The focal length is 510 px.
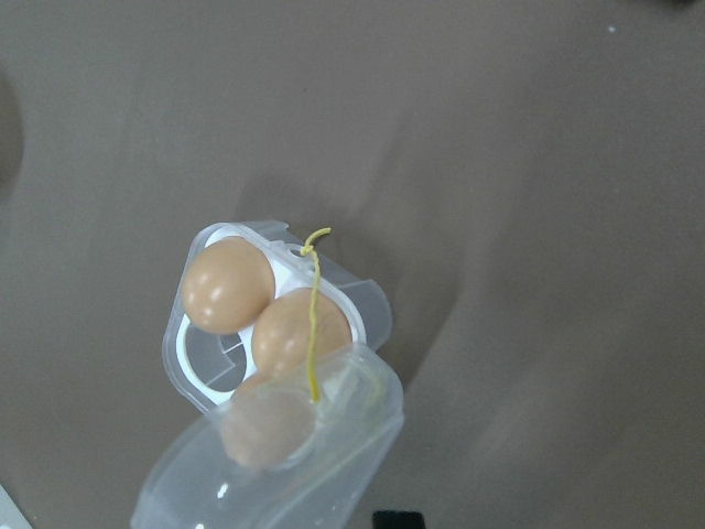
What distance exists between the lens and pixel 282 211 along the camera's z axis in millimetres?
266

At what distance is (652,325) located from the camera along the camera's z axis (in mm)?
191

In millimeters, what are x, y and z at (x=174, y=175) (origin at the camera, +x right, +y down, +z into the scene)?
(-105, -51, 300)

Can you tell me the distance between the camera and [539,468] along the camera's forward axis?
0.223 metres

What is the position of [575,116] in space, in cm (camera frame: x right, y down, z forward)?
(8.3, -5.5, 19.1)

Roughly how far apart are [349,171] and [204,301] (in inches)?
3.54

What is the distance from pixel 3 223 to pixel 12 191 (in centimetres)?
3.2

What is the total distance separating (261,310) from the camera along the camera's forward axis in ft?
0.778

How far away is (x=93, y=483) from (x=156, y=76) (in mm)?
320

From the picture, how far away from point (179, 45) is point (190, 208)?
9.0 cm

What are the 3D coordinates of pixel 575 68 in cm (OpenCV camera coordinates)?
(8.2, -7.2, 18.9)

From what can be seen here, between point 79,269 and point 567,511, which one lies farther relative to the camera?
point 79,269

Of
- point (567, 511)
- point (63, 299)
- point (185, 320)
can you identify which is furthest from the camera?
point (63, 299)

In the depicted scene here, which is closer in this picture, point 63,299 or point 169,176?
point 169,176

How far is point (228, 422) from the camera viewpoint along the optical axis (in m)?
0.137

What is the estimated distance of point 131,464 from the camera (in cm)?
37.5

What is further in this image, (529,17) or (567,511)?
(567,511)

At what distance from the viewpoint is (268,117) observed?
26.0 cm

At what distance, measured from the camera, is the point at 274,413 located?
0.142 metres

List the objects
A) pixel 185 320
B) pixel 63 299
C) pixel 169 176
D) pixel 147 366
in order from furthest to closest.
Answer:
pixel 63 299
pixel 147 366
pixel 169 176
pixel 185 320

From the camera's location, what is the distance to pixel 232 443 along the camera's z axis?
0.440ft

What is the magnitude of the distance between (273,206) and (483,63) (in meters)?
0.124

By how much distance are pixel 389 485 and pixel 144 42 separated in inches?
11.03
